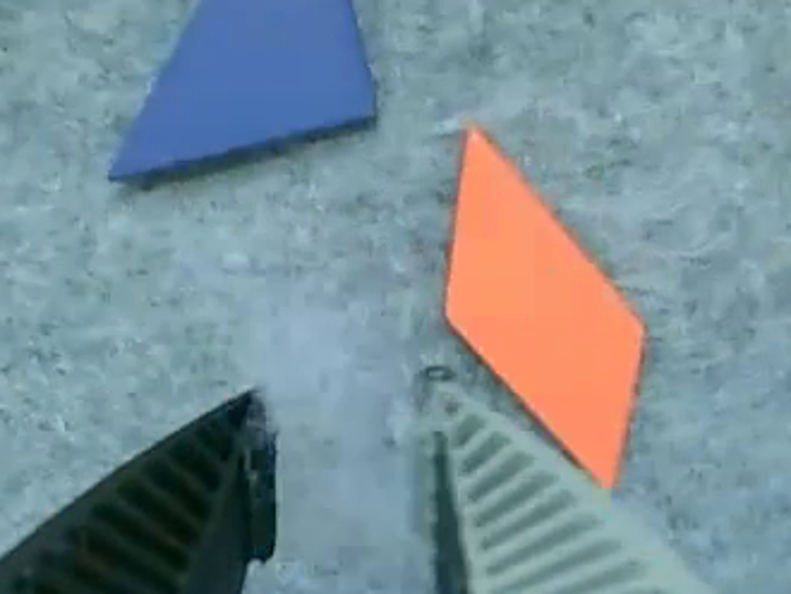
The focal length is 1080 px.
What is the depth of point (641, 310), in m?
0.19
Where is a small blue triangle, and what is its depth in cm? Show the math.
Position in the image: (264, 70)
Edges: (200, 2), (375, 97)
Apparent size = √((375 - 200)² + (97 - 2)²) = 199 px
Physical size ≈ 3.1 cm
Depth = focal length × physical size / apparent size = 1080 × 3.1 / 199 = 16.8 cm
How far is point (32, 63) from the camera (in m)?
0.18
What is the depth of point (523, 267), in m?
0.18
